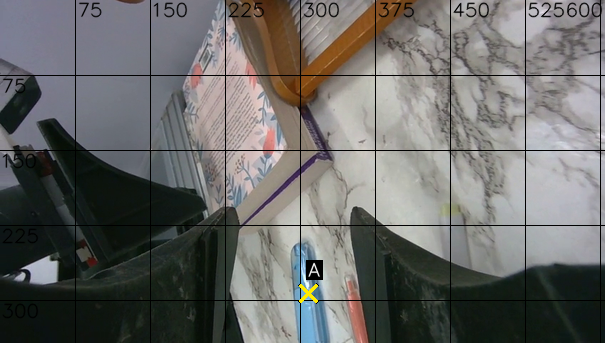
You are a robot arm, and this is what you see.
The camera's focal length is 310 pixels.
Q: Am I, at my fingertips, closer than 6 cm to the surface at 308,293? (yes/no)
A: No
